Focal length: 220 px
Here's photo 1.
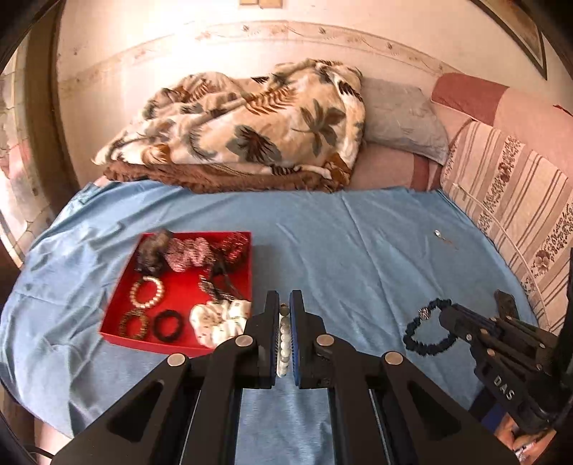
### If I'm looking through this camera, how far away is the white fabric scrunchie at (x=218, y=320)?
27.9 centimeters.

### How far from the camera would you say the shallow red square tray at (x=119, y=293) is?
28.6 centimeters.

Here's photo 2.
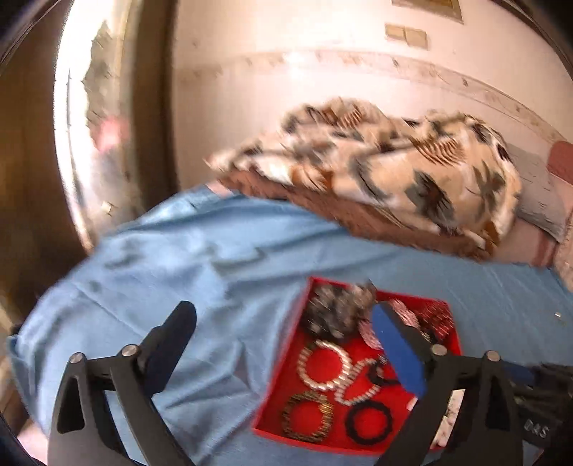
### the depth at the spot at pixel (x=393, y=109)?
62.6 centimeters.

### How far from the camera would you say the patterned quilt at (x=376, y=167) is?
47.1 centimeters.

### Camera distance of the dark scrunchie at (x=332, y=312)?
24.4 centimeters.

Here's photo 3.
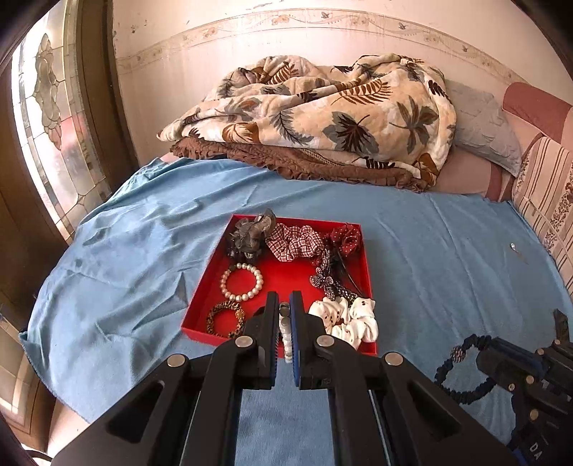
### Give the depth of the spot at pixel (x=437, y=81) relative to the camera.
40.9 centimeters.

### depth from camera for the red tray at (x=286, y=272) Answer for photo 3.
34.0 centimeters.

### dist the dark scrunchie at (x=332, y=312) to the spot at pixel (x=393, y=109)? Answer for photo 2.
75.8 centimeters.

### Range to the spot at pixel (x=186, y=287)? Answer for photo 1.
34.0 centimeters.

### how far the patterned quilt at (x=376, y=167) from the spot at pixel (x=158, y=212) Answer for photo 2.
58.8 centimeters.

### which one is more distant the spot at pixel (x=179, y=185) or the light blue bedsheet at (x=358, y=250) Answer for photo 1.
The spot at pixel (x=179, y=185).

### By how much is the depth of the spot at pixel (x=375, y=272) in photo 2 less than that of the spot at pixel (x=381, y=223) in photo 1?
11.9 centimeters.

